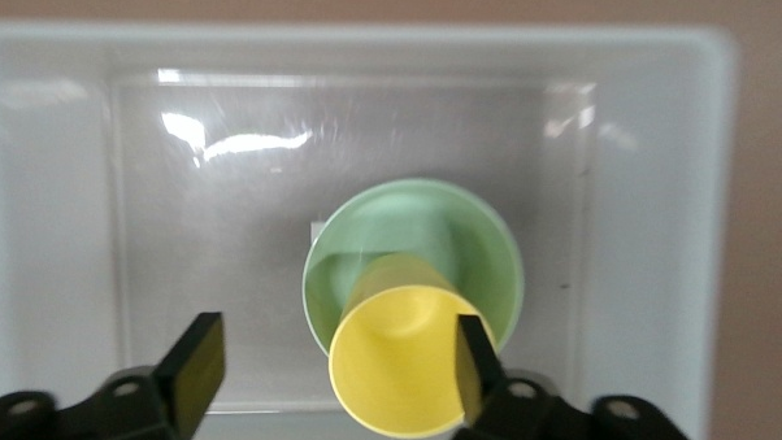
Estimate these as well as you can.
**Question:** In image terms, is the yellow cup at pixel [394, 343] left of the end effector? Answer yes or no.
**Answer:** no

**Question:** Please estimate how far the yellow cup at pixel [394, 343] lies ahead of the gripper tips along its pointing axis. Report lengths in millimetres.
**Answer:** I'd say 140 millimetres.

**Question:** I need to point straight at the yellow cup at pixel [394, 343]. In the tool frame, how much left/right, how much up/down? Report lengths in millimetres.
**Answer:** Shift 25 millimetres to the right and 61 millimetres down.

